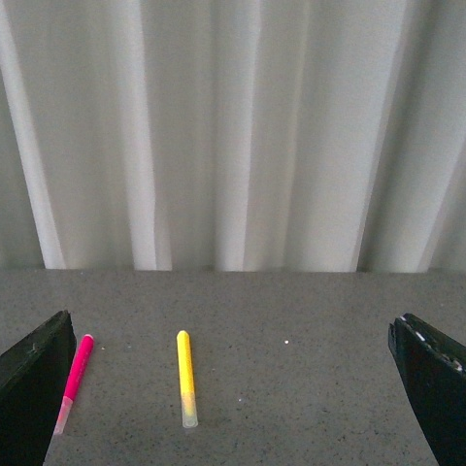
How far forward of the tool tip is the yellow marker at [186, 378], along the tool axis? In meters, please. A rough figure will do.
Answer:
~0.22 m
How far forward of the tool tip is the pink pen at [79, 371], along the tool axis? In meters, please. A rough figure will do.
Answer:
~0.24 m
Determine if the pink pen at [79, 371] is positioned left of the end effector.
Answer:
yes
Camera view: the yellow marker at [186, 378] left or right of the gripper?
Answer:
left
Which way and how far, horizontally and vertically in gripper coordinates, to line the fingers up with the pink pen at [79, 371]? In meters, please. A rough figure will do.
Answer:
0.14 m left / 0.29 m down
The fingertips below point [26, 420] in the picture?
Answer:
no
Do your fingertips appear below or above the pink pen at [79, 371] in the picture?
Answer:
above
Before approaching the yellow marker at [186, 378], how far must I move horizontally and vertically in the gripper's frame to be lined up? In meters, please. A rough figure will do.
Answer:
0.02 m left / 0.29 m down
